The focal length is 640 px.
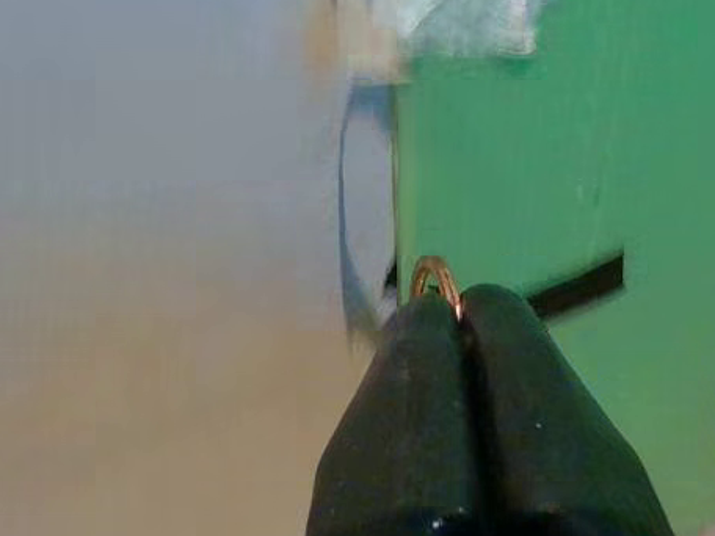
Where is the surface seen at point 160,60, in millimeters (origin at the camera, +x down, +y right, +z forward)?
(-37, -35, 114)

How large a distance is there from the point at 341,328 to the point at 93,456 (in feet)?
0.22

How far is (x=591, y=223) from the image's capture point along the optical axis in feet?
0.56

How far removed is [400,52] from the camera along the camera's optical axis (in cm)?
12.5

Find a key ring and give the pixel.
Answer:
[435, 275]

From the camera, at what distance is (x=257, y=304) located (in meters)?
0.15

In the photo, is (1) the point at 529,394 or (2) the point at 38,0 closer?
(1) the point at 529,394

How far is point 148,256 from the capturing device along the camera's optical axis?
133 millimetres

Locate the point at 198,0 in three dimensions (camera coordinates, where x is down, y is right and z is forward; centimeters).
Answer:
(-4.6, -2.7, 11.0)

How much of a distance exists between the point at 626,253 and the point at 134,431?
0.465ft

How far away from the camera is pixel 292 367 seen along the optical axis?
0.16 m

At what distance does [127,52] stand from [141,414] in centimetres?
8.5

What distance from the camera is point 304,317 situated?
0.510 ft

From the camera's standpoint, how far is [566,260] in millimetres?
176

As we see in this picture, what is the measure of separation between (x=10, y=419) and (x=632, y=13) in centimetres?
16.5

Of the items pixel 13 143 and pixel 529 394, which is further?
pixel 13 143

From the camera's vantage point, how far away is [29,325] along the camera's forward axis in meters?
0.13

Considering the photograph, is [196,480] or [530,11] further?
[196,480]
